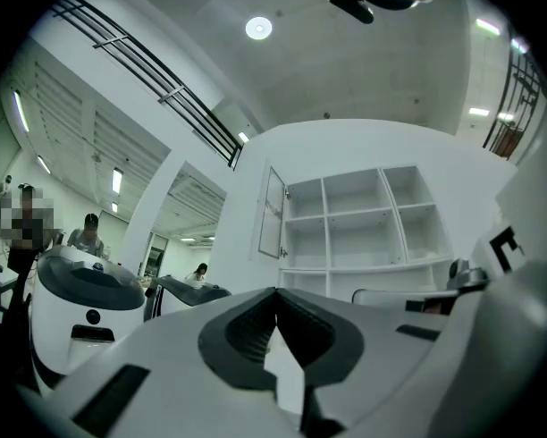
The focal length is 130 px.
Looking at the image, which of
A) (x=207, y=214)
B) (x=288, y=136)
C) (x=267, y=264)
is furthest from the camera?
(x=207, y=214)

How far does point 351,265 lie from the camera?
2.627 feet

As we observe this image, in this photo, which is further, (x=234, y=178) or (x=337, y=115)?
(x=337, y=115)

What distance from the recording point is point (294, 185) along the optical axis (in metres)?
1.04

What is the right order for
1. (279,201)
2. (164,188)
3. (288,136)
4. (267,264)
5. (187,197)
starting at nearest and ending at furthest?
1. (267,264)
2. (279,201)
3. (164,188)
4. (288,136)
5. (187,197)

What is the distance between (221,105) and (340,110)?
366.6 centimetres

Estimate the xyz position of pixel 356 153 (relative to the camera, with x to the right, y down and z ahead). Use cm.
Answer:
(82.3, -66.0, 114.7)

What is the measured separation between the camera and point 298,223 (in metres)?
0.93

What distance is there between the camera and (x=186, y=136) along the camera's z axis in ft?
4.56

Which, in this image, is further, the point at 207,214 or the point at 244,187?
the point at 207,214

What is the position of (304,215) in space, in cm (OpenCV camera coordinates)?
(26.2, -2.7, 112.7)

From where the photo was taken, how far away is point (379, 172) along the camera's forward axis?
28.51 inches

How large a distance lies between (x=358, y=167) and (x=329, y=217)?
2.276 ft

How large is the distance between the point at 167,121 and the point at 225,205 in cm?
134.2

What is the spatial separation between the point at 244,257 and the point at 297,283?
1.983 feet

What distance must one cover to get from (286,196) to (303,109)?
445.3 cm

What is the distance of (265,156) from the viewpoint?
1.90m

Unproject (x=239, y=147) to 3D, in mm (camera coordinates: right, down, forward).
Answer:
(-695, -1500, 2571)

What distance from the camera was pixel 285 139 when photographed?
1.85m

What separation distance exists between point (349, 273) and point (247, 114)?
405.7 centimetres

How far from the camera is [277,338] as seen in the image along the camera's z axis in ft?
2.06

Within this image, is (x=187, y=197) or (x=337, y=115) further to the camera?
(x=337, y=115)

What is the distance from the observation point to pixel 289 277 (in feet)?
2.75
